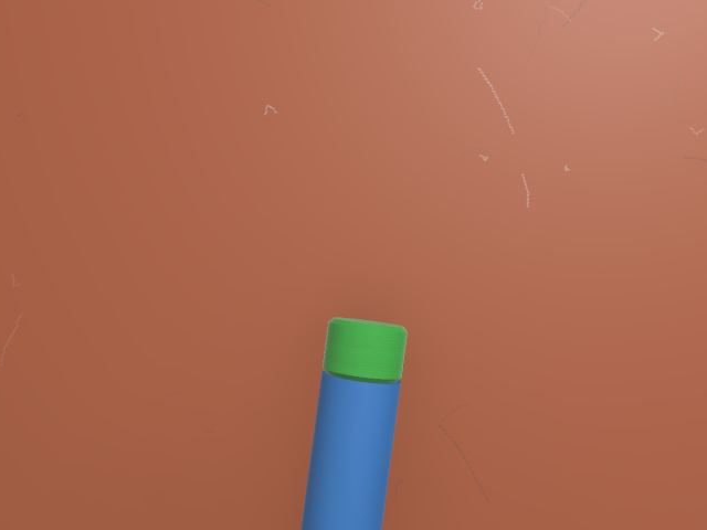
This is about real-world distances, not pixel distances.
The distance separating pixel (234, 493) and pixel (140, 228) is roughly six centimetres.
The distance from the camera to pixel (597, 64) is seventeen centimetres.
A string stretched from pixel (597, 64) to pixel (644, 420) would measure eight centimetres.
Pixel (234, 493) has a depth from the camera of seventeen centimetres.
Relative to the camera, pixel (161, 52) sits at a depth of seventeen centimetres.
Looking through the camera, pixel (140, 228) is about seventeen centimetres away.
The camera sees pixel (644, 420) at a depth of seventeen centimetres.
